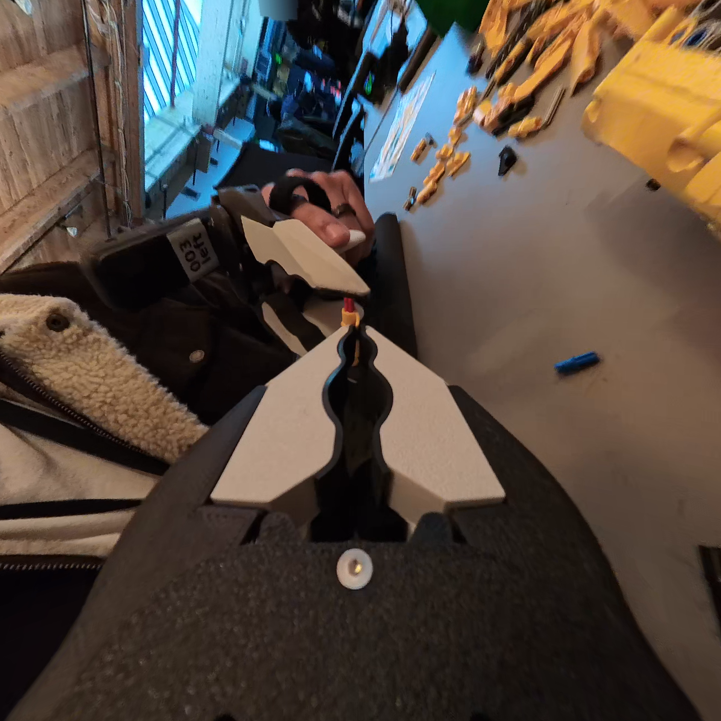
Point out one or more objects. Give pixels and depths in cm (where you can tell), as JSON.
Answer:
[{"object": "yellow connector", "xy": [350, 319]}, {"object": "blue pin", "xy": [576, 362], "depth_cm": 13.0}, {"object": "grey table", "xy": [507, 311], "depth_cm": 17.7}]

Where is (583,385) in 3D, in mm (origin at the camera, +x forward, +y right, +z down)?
(129, 96, 11)

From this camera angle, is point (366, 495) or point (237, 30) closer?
point (366, 495)

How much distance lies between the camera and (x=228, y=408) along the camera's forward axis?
29.8 centimetres

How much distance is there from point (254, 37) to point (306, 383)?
23.084 ft

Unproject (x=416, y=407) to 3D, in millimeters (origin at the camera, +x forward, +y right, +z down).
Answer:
(87, 16, 13)

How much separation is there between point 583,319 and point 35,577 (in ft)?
1.092

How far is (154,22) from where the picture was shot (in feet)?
14.291

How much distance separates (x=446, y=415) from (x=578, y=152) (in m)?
0.182

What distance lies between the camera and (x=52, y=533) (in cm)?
20.7

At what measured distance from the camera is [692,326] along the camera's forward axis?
10.4cm

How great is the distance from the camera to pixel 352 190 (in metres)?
0.235

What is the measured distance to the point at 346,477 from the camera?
24.7cm

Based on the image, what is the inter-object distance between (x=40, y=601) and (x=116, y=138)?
607.8 cm

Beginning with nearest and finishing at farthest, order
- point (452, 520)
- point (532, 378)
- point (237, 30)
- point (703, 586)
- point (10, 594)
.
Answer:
point (452, 520) → point (703, 586) → point (532, 378) → point (10, 594) → point (237, 30)

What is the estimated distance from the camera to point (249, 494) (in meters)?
0.065

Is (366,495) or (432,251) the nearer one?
(366,495)

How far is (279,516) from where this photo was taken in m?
0.060
